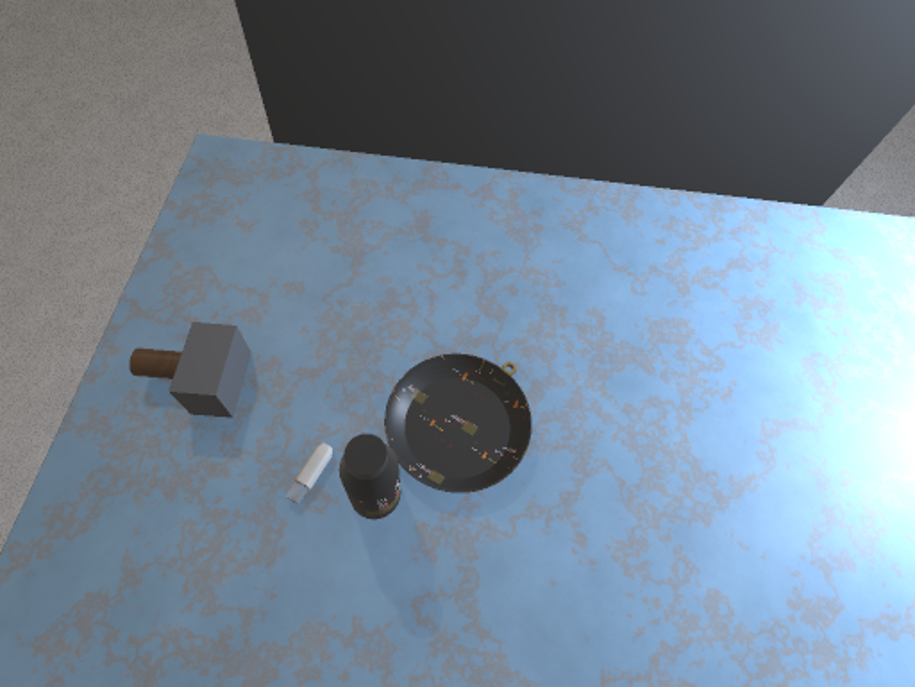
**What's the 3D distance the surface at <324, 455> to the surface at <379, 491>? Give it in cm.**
9.9 cm.

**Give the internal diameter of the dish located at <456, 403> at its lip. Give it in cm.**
13.2 cm.

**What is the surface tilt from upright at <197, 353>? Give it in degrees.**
90 degrees.

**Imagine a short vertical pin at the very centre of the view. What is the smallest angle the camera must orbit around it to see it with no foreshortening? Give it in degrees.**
61 degrees.

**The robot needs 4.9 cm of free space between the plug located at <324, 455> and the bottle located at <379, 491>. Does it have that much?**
No.

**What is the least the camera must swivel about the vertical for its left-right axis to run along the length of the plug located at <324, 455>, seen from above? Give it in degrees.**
63 degrees.

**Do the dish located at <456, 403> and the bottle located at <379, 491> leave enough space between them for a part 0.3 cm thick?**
Yes.

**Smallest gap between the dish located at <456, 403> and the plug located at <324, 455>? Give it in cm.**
5.0 cm.

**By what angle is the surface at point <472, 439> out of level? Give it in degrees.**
0 degrees.

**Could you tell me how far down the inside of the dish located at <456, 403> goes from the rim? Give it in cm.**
1.8 cm.

